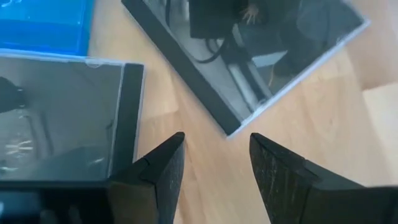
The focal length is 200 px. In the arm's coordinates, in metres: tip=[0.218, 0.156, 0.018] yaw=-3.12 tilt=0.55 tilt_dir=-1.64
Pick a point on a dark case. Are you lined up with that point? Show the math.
Dark case: pixel (248, 59)
Spot straight below the gripper: (210, 147)
Offset right in the image ~ 0.029 m
Offset up in the image ~ 0.066 m
Image right, in the arm's axes = (cos(yaw), sin(yaw)) = (cos(-3.12), sin(-3.12)) = (-1.000, -0.022)
Image up, in the arm's axes = (-sin(yaw), cos(yaw)) = (0.022, -1.000)
Move = offset right * image right + offset up * image up = 0.029 * (-1.000, -0.022) + 0.066 * (0.022, -1.000) = (-0.028, -0.067) m
Target = tip + move = (0.218, 0.156) + (-0.028, -0.067) = (0.190, 0.089) m
Distance to move = sqrt((-0.028)**2 + (-0.067)**2) = 0.073 m
Lined up (within 0.02 m)? 0.073 >= 0.02, so no
